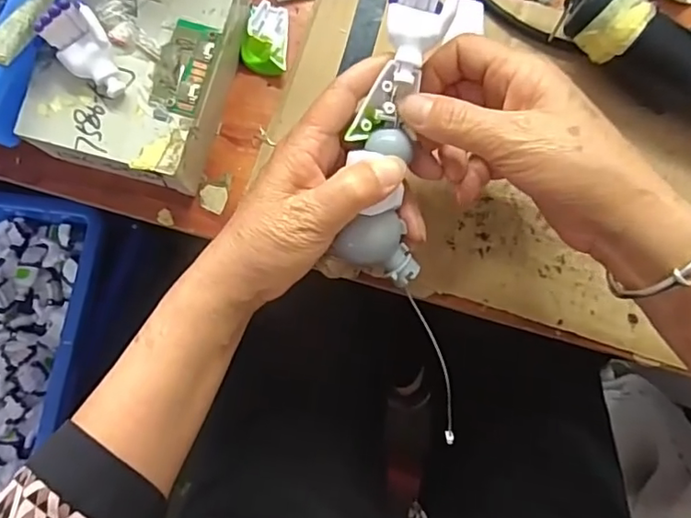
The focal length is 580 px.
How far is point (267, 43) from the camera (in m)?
0.353
